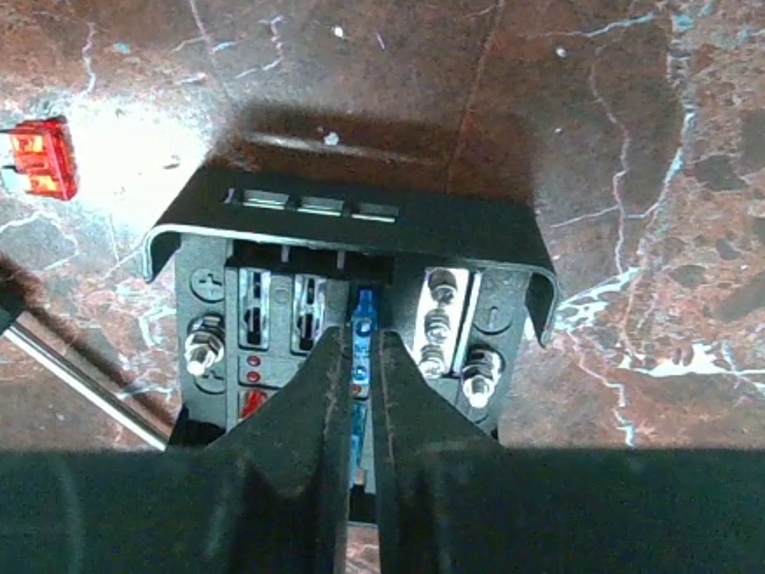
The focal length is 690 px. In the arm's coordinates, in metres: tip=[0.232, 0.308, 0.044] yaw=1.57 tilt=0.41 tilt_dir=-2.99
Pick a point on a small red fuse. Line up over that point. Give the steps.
Small red fuse: pixel (37, 147)
Where the gripper would land: (347, 320)
Gap right in the image ≈ -0.077 m
Gap up in the image ≈ 0.033 m
Image right, in the arm's axes = (cos(yaw), sin(yaw)) = (cos(1.57), sin(1.57)) = (0.001, 1.000)
Image up, in the arm's axes = (-sin(yaw), cos(yaw)) = (-1.000, 0.001)
Move = gap right · image right + gap up · image up = -0.077 · (0.001, 1.000) + 0.033 · (-1.000, 0.001) = (-0.033, -0.077) m
New position = tip + move = (0.232, 0.308) + (-0.033, -0.077) = (0.199, 0.231) m
Distance to move = √((-0.033)² + (-0.077)²) = 0.084 m
Lined up before the move (within 0.02 m)? 0.084 ≥ 0.02, so no
